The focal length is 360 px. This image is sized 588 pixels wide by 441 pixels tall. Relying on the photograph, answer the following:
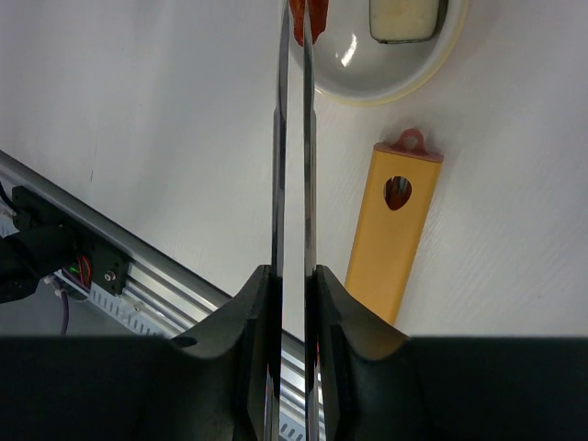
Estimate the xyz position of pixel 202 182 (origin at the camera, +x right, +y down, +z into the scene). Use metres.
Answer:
(-0.097, -0.043, 0.366)

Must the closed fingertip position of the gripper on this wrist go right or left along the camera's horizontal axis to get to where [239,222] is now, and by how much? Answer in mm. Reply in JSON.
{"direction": "left", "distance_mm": 57}

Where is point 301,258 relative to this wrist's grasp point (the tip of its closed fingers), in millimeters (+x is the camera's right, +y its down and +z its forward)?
(6, 14, 203)

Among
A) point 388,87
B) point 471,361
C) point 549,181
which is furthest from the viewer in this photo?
point 549,181

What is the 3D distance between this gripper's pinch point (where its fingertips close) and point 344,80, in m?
0.17

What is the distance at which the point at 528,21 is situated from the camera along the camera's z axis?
227 mm

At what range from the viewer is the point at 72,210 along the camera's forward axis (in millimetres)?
446

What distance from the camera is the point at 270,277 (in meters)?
0.12

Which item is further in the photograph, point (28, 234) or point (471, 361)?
point (28, 234)

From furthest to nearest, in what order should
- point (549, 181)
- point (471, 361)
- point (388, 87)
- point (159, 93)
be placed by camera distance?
point (159, 93) > point (549, 181) > point (388, 87) > point (471, 361)

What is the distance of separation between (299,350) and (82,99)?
36.3cm

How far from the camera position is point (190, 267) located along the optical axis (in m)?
0.41

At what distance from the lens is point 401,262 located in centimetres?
28.6

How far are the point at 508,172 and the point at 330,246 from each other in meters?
0.16

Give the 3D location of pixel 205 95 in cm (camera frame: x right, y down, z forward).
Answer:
(-8.5, -12.0, 33.1)

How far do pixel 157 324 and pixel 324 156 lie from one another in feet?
1.07

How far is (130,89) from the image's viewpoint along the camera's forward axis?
0.36m

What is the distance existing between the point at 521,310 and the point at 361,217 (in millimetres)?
151

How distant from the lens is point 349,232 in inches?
12.73

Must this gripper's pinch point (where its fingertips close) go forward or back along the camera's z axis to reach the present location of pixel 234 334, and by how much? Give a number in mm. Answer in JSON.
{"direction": "back", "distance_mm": 71}

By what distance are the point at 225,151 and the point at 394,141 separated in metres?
0.16

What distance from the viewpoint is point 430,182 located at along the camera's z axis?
0.26 m

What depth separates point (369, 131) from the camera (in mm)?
287

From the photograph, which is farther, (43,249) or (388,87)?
(43,249)

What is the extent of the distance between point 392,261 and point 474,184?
85mm

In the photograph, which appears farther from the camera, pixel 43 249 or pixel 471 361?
pixel 43 249

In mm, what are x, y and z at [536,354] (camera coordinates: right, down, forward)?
(22, 12, 33)
